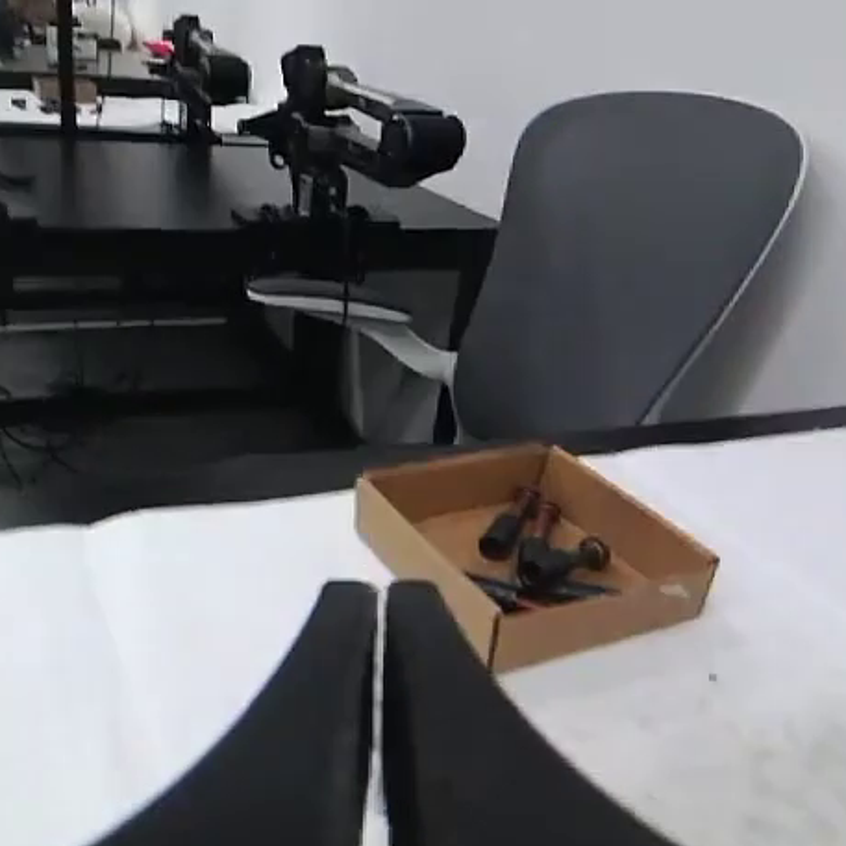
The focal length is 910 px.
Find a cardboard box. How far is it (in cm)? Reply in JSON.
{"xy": [445, 510], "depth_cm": 59.8}
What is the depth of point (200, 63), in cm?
189.7
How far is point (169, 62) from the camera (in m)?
2.108
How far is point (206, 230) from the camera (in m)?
1.309
